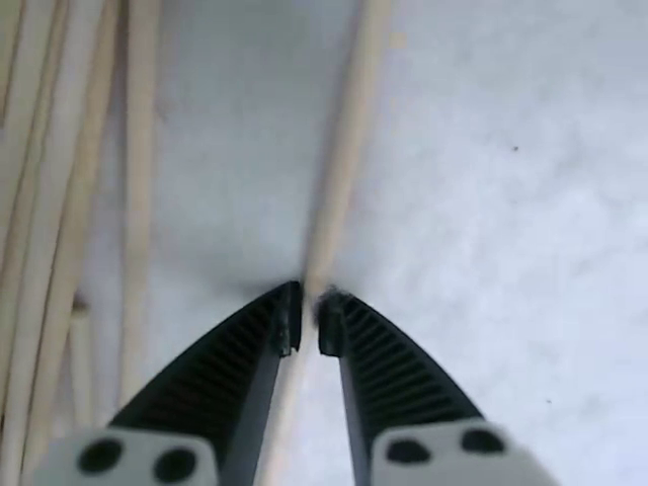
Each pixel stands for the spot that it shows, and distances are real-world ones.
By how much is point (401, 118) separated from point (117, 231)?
0.073 m

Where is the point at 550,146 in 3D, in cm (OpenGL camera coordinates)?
(5.2, 2.0, -10.4)

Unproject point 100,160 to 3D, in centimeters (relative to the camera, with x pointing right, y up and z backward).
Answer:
(-5.0, 1.8, -10.7)

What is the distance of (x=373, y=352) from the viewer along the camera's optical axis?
3.94 inches

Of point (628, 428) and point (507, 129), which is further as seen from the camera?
point (628, 428)

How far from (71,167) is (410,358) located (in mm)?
88

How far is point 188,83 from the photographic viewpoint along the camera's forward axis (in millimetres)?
101

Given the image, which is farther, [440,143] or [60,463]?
[440,143]

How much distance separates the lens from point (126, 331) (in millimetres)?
124

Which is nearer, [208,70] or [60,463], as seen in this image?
[60,463]

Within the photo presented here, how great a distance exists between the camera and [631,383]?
0.423 ft

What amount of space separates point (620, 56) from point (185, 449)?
0.113 meters

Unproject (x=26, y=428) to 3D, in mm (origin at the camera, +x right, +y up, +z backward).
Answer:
(-83, -55, -131)

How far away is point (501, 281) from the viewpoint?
117mm

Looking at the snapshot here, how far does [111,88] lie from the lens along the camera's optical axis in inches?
3.98

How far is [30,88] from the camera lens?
9.9 cm

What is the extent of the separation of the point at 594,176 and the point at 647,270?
0.031 meters

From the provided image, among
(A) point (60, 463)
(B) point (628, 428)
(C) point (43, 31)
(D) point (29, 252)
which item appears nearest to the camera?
(A) point (60, 463)

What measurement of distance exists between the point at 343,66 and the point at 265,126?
2.1 cm

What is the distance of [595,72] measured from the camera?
98 millimetres

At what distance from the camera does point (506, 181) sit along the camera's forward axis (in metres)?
0.107

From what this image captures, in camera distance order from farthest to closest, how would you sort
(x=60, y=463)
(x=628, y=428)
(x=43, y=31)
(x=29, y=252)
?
(x=628, y=428), (x=29, y=252), (x=43, y=31), (x=60, y=463)

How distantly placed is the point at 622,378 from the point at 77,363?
0.151 m
